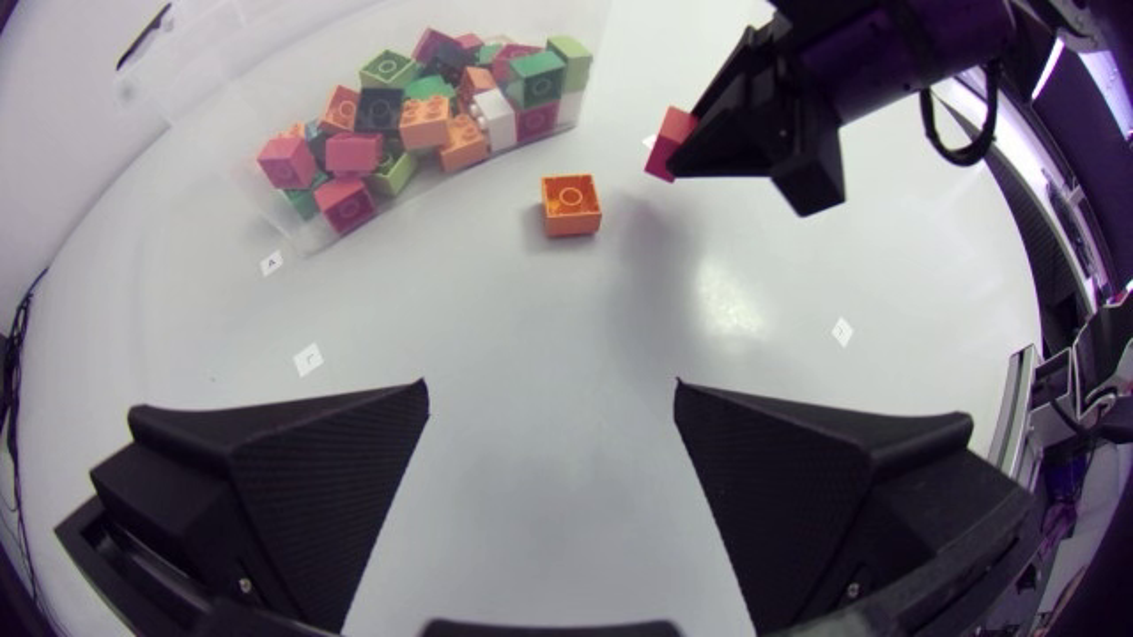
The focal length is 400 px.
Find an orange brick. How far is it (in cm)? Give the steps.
Position in the image: (570, 202)
Edges: (543, 208), (599, 203)
Size in the image = sqrt((599 - 543)**2 + (208 - 203)**2) = 56 px
Actual size ~ 3.4 cm
Distance from the camera = focal length * actual size / size in the image = 400 * 3.4 / 56 = 24.3 cm
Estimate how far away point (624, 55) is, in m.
0.346
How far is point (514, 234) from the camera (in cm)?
24.5
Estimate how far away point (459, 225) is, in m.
0.247
